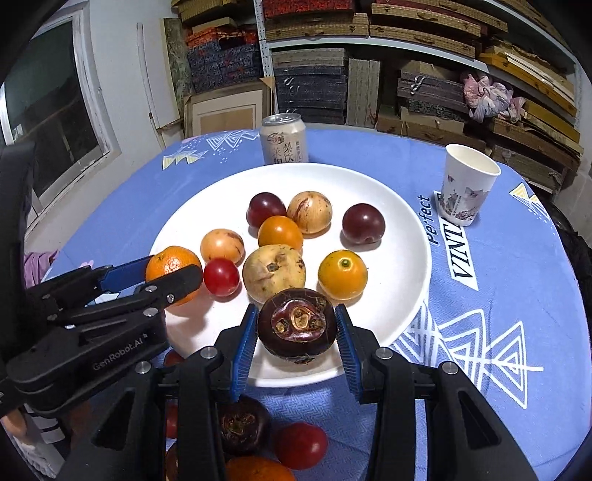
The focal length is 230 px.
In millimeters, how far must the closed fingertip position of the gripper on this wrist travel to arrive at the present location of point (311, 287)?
58

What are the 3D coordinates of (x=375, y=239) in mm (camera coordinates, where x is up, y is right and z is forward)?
(12, 70, 197)

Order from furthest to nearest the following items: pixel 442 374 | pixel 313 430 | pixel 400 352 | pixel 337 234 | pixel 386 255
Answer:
pixel 337 234, pixel 386 255, pixel 400 352, pixel 313 430, pixel 442 374

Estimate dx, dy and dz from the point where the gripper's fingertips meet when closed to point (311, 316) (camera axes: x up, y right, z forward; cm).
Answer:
(0.5, 0.6, -2.1)

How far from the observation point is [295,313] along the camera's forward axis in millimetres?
110

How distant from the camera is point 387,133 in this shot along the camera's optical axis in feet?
3.348

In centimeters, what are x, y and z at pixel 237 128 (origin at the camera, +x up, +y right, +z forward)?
(71.3, -34.3, 114.4)

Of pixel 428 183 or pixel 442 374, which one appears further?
pixel 428 183

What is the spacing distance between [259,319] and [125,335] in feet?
0.222

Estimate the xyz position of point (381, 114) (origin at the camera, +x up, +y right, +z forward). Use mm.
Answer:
(738, 450, 1003)

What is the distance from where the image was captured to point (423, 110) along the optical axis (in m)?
0.845

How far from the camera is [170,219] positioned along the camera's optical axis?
0.219m

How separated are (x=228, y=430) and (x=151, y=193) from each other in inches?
15.82

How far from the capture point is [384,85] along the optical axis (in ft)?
3.043

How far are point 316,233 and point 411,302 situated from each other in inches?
4.67

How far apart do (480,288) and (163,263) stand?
27.9 cm

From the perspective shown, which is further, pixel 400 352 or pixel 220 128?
pixel 220 128

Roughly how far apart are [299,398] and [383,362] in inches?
3.57

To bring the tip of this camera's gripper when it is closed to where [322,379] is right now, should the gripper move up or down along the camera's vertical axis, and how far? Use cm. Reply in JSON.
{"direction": "down", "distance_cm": 3.2}

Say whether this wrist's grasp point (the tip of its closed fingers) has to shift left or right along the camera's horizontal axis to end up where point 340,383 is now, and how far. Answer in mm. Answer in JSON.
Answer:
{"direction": "right", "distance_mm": 29}

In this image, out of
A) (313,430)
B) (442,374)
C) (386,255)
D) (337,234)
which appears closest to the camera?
(442,374)

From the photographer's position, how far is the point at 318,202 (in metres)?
0.208

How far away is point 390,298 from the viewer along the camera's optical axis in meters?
0.160

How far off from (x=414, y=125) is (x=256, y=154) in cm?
97.4

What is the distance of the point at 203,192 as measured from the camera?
0.826 feet

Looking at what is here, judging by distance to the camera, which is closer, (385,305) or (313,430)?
(313,430)

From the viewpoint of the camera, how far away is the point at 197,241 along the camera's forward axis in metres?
0.230
